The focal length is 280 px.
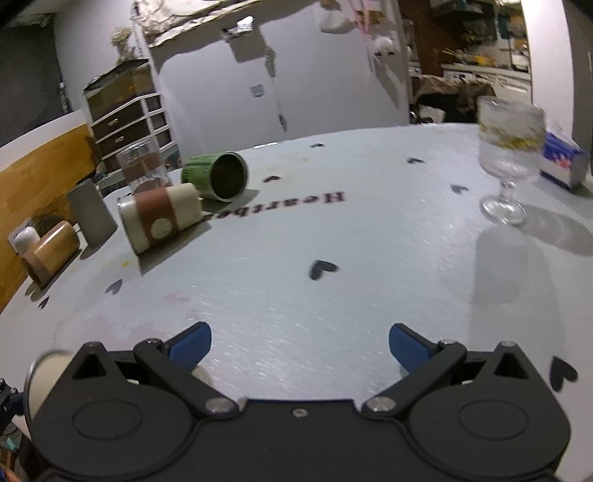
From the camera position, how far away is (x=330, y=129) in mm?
1132

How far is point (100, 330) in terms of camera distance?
22.2 cm

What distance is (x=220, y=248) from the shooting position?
0.963ft

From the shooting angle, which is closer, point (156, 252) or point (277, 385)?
point (277, 385)

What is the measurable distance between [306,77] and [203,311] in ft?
3.689

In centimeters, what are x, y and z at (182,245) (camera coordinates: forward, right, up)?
(31.9, -14.9, 1.5)

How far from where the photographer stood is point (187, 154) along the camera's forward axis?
1.222 m

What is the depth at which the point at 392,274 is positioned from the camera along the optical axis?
212 mm

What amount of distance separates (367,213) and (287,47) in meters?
1.045

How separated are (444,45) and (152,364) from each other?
3.633 meters

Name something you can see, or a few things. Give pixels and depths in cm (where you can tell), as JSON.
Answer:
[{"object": "green cup", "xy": [218, 178], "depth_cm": 39.7}, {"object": "wine glass", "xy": [508, 167]}, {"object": "brown-and-cream cup", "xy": [162, 219], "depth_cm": 30.3}, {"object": "grey cup", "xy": [90, 213], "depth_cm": 37.8}, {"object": "wooden cup", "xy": [51, 248]}]

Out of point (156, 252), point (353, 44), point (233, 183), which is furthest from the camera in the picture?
point (353, 44)

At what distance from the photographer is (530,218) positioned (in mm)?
224

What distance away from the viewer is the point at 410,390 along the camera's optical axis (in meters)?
0.061

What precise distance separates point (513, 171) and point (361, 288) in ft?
0.603

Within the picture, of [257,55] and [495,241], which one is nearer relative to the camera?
[495,241]

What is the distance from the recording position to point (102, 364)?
0.063m

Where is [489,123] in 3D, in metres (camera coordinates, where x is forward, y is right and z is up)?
(0.185, 0.168, 0.121)
